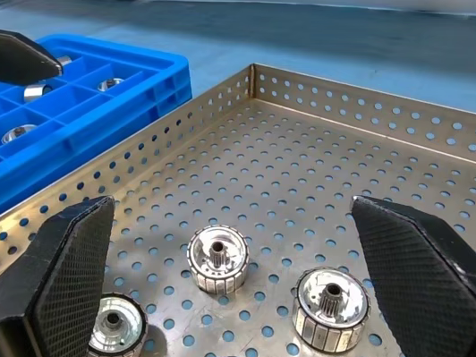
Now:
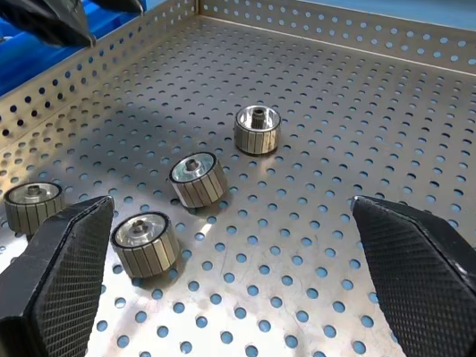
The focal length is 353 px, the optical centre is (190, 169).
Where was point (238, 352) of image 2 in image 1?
out of view
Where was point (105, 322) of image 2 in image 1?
out of view
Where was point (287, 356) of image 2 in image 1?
out of view
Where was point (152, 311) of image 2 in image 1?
out of view
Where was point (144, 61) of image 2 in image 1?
[179, 163]
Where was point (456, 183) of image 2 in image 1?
out of view
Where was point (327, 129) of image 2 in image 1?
hidden
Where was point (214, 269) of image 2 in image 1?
out of view
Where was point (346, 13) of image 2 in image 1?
[457, 115]
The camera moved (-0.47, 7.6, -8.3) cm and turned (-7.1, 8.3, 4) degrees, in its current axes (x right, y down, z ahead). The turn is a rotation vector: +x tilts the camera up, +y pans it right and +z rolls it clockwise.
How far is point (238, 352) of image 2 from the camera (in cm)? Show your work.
In image 1: out of view, so can't triangulate
Depth by eye ≈ 17.0 cm
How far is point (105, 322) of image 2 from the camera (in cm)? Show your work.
In image 1: out of view, so can't triangulate
Depth by eye ≈ 18.5 cm
